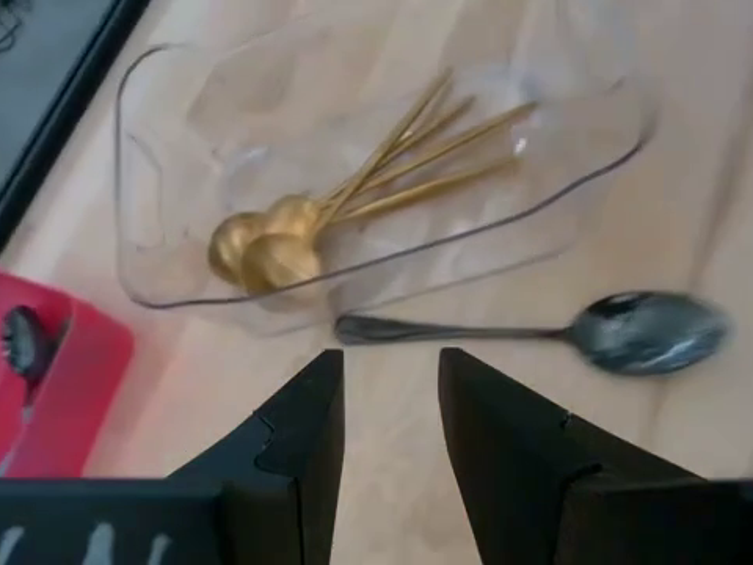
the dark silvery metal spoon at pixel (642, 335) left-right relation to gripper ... right
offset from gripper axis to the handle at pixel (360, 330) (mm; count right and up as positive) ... (1, -79)
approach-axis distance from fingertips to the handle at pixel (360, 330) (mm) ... 194
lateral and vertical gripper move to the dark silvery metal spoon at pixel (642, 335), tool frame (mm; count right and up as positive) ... (142, -55)
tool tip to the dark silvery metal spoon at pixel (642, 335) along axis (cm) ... 14
